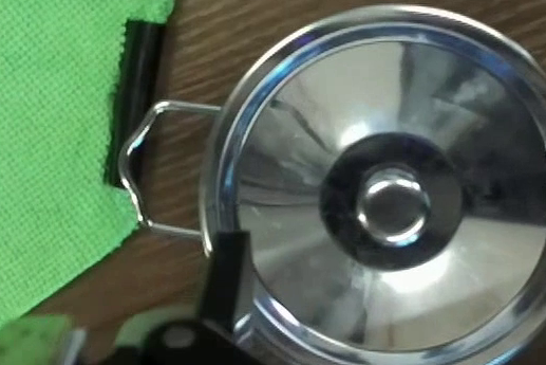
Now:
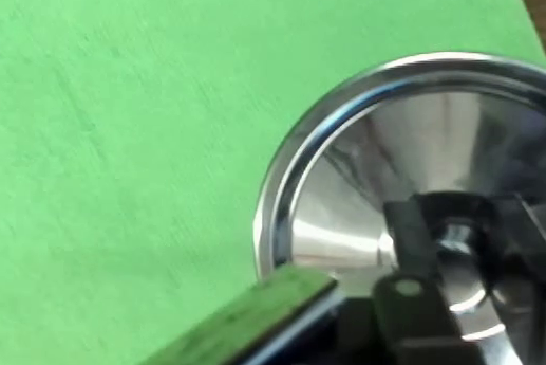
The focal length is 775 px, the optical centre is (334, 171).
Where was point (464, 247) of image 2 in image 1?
moved
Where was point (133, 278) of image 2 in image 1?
out of view
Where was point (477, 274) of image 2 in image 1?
moved
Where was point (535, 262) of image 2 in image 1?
on the gripper
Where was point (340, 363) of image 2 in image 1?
on the gripper
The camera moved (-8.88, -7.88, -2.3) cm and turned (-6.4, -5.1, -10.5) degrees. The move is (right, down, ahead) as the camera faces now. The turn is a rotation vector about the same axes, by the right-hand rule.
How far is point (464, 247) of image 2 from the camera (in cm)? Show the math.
Match in image 1: it moved, so can't triangulate
Depth by eye: about 16.8 cm
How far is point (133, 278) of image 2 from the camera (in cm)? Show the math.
Match in image 1: out of view, so can't triangulate
Depth by eye: about 28.9 cm
